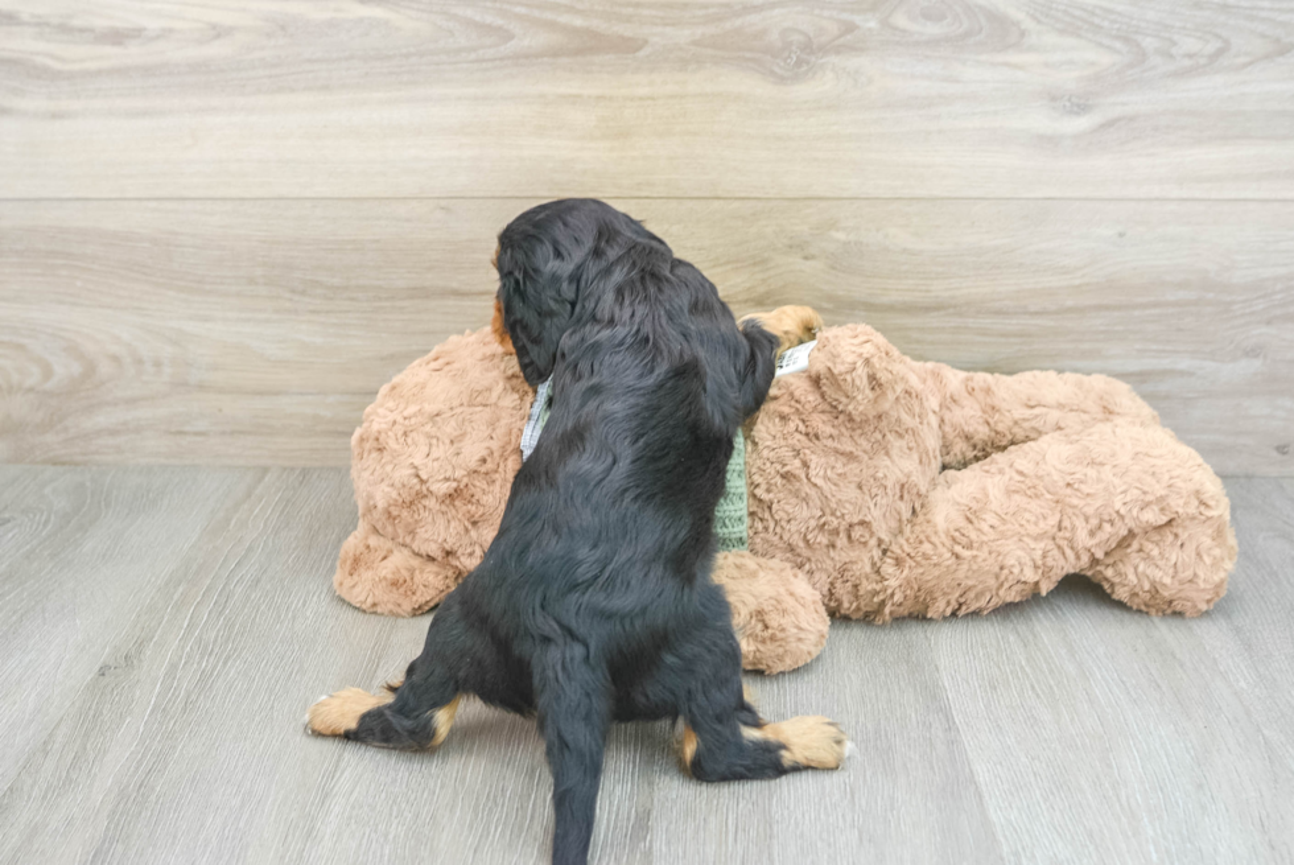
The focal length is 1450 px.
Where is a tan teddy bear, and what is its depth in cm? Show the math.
Pixel: (829, 493)
Endpoints: (354, 473), (1225, 499)
Apparent size = √((1225 − 354)² + (499 − 473)²) = 871 px
Real size ≈ 46.0 cm
Distance from the camera = focal length × real size / apparent size = 1450 × 46.0 / 871 = 76.6 cm
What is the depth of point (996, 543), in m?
0.756
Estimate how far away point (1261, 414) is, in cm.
89.6
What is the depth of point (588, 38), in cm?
81.5
